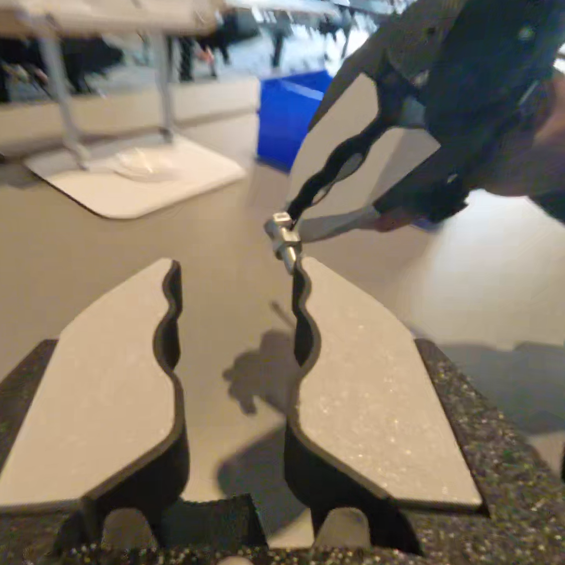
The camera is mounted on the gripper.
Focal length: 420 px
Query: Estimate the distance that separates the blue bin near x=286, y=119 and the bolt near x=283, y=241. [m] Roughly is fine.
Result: 0.38
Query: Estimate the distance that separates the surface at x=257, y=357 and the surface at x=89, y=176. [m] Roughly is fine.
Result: 0.31
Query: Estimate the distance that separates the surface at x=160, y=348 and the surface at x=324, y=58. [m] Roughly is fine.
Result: 5.33
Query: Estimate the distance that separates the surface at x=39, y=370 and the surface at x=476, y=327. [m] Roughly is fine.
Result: 0.38
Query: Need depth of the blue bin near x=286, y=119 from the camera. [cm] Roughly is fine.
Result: 57
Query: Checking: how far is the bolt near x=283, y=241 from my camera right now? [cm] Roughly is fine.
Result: 25
